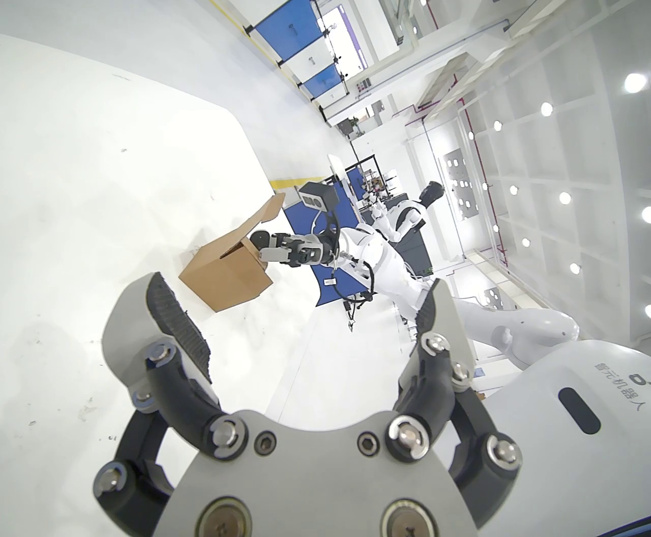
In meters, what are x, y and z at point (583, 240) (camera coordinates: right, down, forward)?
(4.762, -0.616, 4.007)

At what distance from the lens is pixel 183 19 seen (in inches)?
80.38

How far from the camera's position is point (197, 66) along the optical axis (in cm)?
199.6

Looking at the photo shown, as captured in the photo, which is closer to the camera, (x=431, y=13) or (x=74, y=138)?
(x=74, y=138)

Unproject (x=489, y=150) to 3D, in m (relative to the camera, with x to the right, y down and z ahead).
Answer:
(4.197, -3.032, 5.698)

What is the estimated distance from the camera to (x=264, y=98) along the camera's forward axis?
10.526ft

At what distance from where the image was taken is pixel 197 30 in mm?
2216

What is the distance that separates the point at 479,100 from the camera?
17.371 ft

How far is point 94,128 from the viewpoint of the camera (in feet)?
0.96

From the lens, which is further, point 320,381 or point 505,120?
point 505,120

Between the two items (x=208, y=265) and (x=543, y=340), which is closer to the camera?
(x=208, y=265)

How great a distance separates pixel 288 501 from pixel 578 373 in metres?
0.45

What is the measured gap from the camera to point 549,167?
4.16 m

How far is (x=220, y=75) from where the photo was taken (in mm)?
2306

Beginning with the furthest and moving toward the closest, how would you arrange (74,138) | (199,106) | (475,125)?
(475,125) > (199,106) > (74,138)

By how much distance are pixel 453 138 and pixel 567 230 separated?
11.448 ft

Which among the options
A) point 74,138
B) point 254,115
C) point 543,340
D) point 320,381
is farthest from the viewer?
point 254,115

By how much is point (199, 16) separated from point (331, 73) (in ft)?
11.58

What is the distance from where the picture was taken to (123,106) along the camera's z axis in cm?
34.7

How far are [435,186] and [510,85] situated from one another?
403.9cm

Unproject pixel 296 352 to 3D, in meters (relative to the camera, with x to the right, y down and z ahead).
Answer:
(-0.152, 0.589, 1.859)

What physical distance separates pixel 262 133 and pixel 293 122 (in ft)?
5.46

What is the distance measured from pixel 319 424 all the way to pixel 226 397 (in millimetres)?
1736
